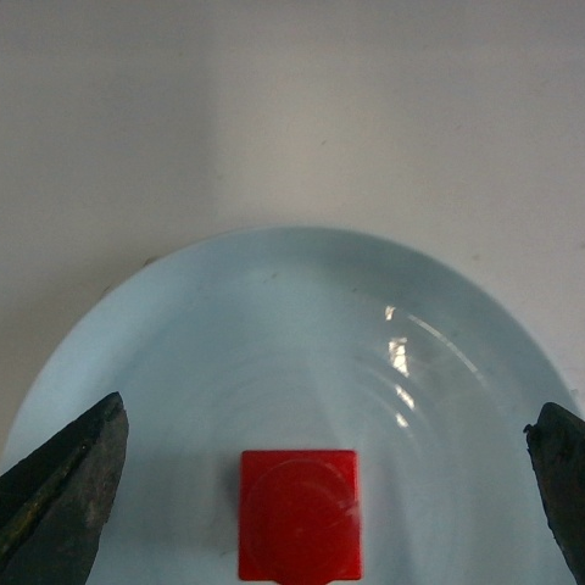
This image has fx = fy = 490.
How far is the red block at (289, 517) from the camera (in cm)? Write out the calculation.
True size ≈ 2.8 cm
Endpoints: (239, 517), (360, 517)
Size in the image = 360 - 239 = 121 px
Distance from the camera = focal length * true size / size in the image = 490 * 2.8 / 121 = 11.3 cm
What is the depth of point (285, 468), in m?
0.110
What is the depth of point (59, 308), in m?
0.186
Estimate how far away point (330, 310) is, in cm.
17.8
